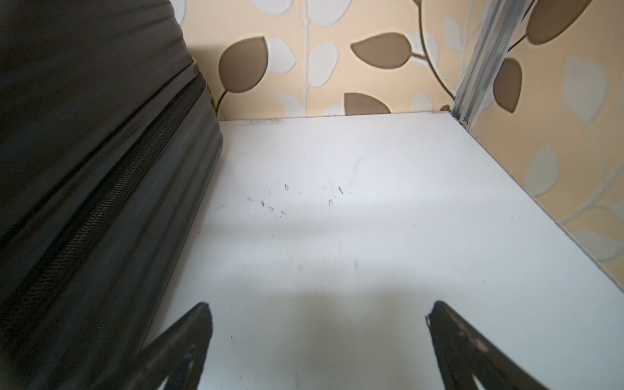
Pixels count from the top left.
### Range to point column 211, row 214? Answer in a sentence.
It's roughly 26.2cm from the lens.

### Range to point column 395, row 75? Answer in a sentence.
It's roughly 42.9cm from the lens.

### Range to point column 570, row 177? Answer in a sentence.
It's roughly 24.6cm from the lens.

### Range to point column 538, row 344? Answer in a sentence.
It's roughly 16.2cm from the lens.

### Range to point column 389, row 371? Answer in a sentence.
It's roughly 15.4cm from the lens.

